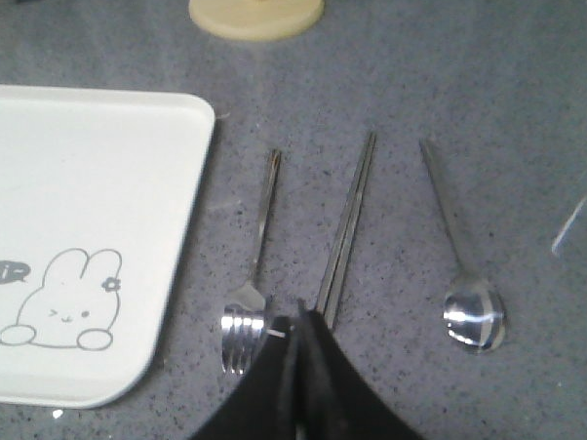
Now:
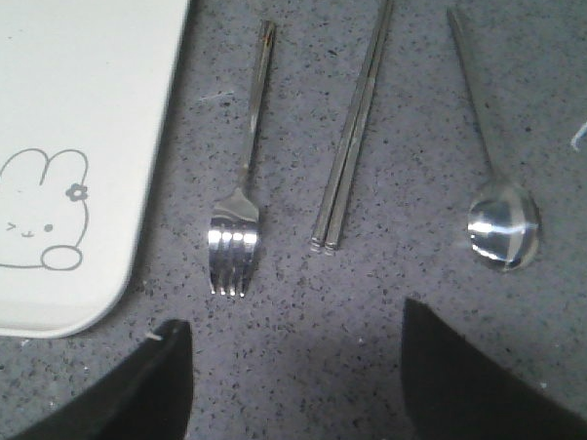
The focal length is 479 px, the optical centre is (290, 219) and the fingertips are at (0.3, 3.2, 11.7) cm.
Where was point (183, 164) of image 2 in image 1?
[202, 260]
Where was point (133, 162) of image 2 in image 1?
[160, 259]
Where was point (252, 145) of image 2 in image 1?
[260, 246]
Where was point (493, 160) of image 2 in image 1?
[463, 259]
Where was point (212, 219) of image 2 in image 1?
[225, 306]
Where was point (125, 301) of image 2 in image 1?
[147, 377]
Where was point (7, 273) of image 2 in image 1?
[47, 352]
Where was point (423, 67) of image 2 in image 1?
[402, 185]
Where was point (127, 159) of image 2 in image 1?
[155, 257]
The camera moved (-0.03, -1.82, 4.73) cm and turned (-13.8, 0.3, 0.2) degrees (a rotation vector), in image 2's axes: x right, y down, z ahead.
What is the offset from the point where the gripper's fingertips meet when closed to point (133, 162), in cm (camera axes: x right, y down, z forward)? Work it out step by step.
Match in image 1: (160, 259)
Lens distortion: small
Without the rotation = (160, 259) rotated by (13.8, -0.3, -0.2) degrees = (156, 143)
Parallax in x = 156 − 133 = 23 px
Pixels from centre = 156 − 290 = -134 px
Depth = (focal length × move right − pixels from centre × move ahead) ÷ parallax = (479 × (-0.03) − (-134) × 4.73) ÷ 23 = (-14.37 − (-633.82)) ÷ 23 = 619.45 ÷ 23 = 26.9 cm
Right of the camera = (x − centre x) × depth ÷ focal length = (133 − 290) × 26.9 ÷ 479 = -8.8 cm
Down from the camera = (y − centre y) × depth ÷ focal length = (162 − 219) × 26.9 ÷ 479 = -3.2 cm
Offset = (right, down, depth) − fingertips = (-8.8, -3.2, 26.9) − (0.3, 3.2, 11.7) = (-9.1, -6.4, 15.2) cm
Would the fingertips close on that exact spot? no
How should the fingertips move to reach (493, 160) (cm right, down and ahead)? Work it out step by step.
Match in image 1: (463, 259)
Lens distortion: small
Without the rotation = (463, 259) rotated by (13.8, -0.3, -0.2) degrees = (462, 142)
Parallax in x = 462 − 493 = -31 px
Pixels from centre = 462 − 290 = 172 px
Depth = (focal length × move right − pixels from centre × move ahead) ÷ parallax = (479 × (-0.03) − 172 × 4.73) ÷ (-31) = (-14.37 − 813.56) ÷ (-31) = -827.93 ÷ (-31) = 26.7 cm
Right of the camera = (x − centre x) × depth ÷ focal length = (493 − 290) × 26.7 ÷ 479 = 11.3 cm
Down from the camera = (y − centre y) × depth ÷ focal length = (160 − 219) × 26.7 ÷ 479 = -3.3 cm
Offset = (right, down, depth) − fingertips = (11.3, -3.3, 26.7) − (0.3, 3.2, 11.7) = (11.0, -6.5, 15.0) cm
Would the fingertips close on that exact spot? no
